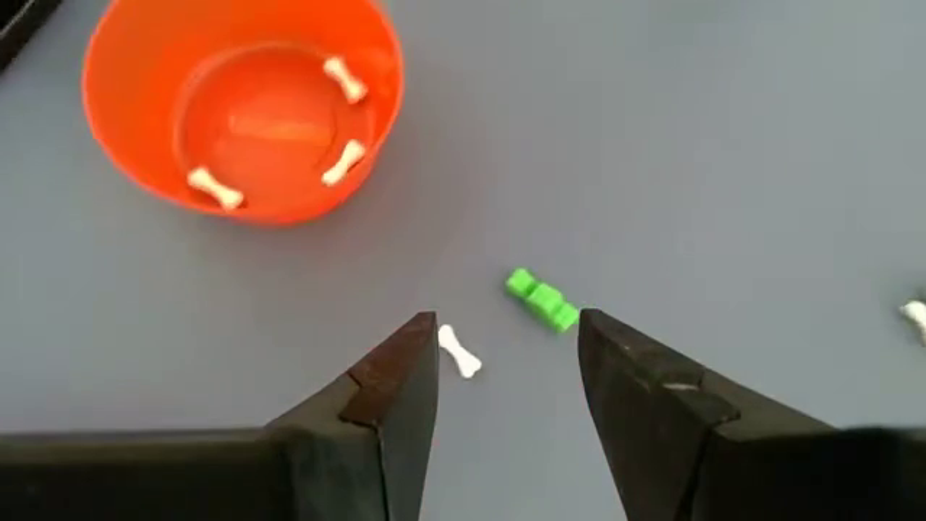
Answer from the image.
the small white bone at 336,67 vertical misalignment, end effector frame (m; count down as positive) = -0.063
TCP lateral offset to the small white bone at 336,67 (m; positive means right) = -0.071
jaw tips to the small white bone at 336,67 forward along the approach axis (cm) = 14.8
